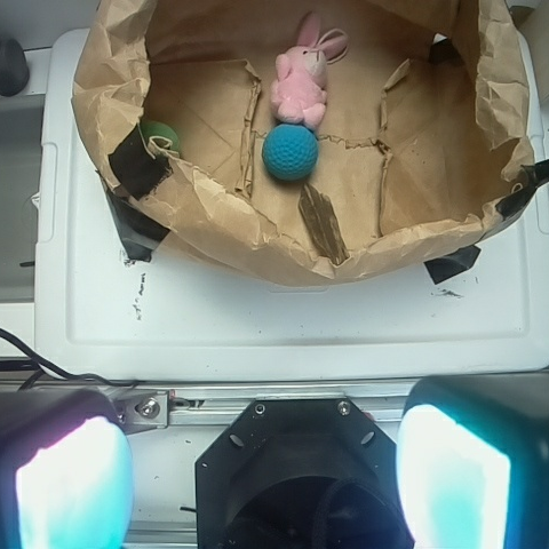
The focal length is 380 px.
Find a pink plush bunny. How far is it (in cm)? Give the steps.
Pixel: (297, 88)
Opposite edges: (276, 59), (326, 76)
Size in the image = sqrt((326 - 276)**2 + (76 - 59)**2) = 53 px
Actual size ~ 3.9 cm
Depth = focal length * actual size / size in the image = 380 * 3.9 / 53 = 28.0 cm
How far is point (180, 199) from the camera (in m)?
0.178
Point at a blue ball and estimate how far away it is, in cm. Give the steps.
Pixel: (289, 151)
Opposite edges: (262, 152), (317, 152)
Size in the image = 317 - 262 = 55 px
Actual size ~ 3.9 cm
Depth = focal length * actual size / size in the image = 380 * 3.9 / 55 = 26.9 cm
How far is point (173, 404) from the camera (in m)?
0.285
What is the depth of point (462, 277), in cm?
28.9
